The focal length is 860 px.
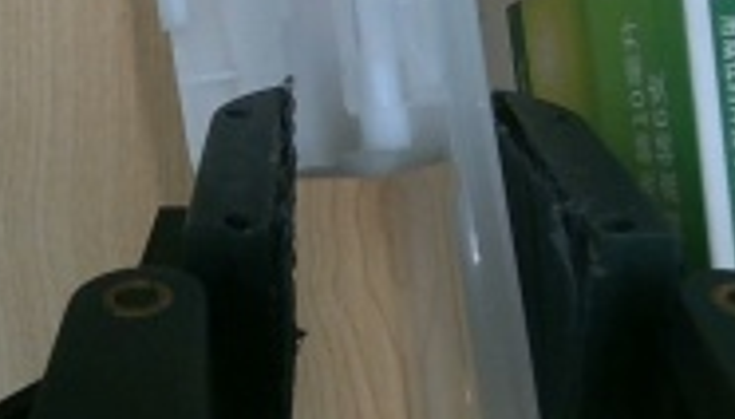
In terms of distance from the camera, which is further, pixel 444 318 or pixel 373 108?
pixel 444 318

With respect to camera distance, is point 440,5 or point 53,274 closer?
point 440,5

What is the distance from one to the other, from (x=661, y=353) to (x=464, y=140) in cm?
2.4

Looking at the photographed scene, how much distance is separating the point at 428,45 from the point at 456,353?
0.116 meters

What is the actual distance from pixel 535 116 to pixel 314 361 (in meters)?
0.103

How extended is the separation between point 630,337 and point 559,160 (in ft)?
0.059

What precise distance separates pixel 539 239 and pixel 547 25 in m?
0.052

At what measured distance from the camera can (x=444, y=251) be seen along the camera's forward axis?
183 mm

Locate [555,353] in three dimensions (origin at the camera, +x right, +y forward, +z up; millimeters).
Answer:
(17, 80, -13)

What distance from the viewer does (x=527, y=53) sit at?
0.123 meters

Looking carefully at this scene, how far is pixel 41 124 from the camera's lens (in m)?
0.172

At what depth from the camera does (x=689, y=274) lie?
0.074 meters

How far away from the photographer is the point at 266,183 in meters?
0.081

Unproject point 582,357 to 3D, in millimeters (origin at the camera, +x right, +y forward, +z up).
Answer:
(18, 77, -12)

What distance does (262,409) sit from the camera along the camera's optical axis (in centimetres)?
7.9

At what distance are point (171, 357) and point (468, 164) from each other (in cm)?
2.8

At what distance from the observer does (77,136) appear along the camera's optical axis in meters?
0.173

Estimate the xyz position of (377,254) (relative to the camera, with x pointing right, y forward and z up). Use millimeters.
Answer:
(2, 182, -9)

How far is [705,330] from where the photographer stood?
0.222 feet

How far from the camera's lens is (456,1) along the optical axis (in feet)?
0.270
